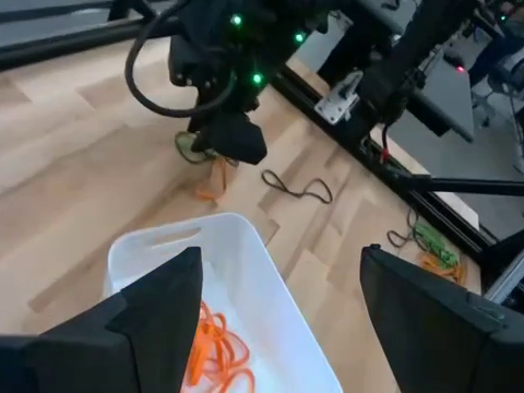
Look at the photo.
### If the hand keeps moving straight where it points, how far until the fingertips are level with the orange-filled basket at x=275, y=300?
~17.5 cm.

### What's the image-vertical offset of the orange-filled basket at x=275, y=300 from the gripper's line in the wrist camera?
14.1 cm down.

